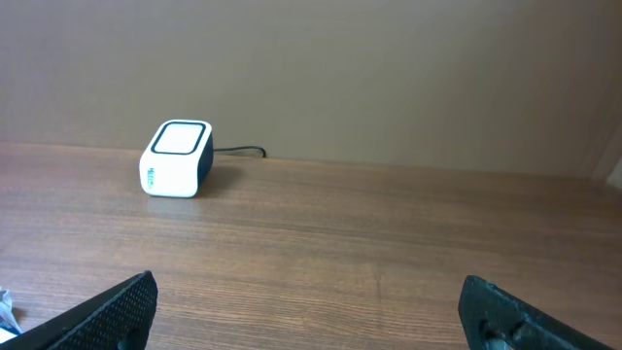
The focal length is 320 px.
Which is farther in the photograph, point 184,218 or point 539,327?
point 184,218

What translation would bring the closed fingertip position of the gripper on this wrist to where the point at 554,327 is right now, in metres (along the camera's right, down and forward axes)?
(0.050, -0.004, -0.032)

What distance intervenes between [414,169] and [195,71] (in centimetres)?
45.0

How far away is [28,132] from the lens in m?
0.649

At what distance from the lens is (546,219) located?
47.4cm

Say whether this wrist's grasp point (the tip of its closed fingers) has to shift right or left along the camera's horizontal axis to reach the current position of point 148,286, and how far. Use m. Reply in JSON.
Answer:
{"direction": "left", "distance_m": 0.046}

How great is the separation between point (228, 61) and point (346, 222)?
13.85 inches

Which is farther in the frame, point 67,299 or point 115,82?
point 115,82

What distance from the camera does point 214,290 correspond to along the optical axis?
1.065 feet

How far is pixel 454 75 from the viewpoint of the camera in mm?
547

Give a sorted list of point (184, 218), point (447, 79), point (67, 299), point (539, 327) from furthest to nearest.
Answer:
point (447, 79), point (184, 218), point (67, 299), point (539, 327)

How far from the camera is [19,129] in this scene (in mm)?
647

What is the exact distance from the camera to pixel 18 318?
0.285 meters

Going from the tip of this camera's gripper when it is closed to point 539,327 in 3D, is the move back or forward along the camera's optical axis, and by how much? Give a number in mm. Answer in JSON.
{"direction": "back", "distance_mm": 31}

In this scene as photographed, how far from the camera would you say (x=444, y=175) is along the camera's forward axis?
596mm

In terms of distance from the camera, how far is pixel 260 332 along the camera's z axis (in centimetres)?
28.4

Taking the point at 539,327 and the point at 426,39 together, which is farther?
the point at 426,39

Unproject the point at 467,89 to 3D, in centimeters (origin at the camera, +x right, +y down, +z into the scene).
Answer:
(28.3, -14.9, 55.6)

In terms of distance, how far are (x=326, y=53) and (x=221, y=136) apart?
0.844 feet

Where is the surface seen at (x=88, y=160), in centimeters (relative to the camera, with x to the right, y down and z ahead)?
(-41.3, -2.4, 58.9)

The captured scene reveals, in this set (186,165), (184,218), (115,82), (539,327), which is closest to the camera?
(539,327)

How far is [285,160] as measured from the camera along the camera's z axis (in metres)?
0.625

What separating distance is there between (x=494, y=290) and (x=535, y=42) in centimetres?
60.0

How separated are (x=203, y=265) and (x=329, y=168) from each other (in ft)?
1.030

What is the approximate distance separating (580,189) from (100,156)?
90.6 cm

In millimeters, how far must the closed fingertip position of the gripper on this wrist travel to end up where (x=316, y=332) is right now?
220

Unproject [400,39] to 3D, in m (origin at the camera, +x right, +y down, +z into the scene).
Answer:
(0.156, -0.226, 0.528)
